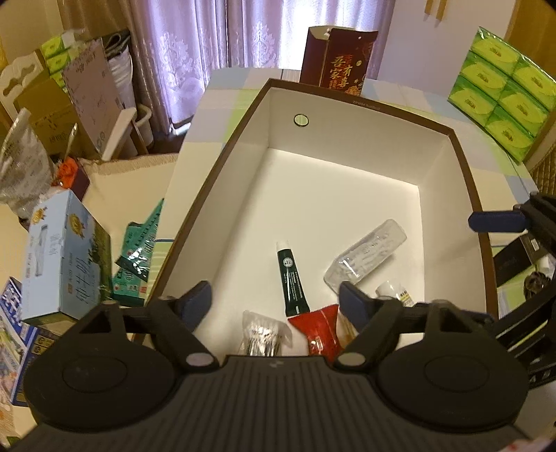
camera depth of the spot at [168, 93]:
1323 mm
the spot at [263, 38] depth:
1097 mm
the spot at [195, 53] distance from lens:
1148 mm
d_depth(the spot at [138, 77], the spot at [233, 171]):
895 mm
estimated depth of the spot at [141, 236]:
554 mm
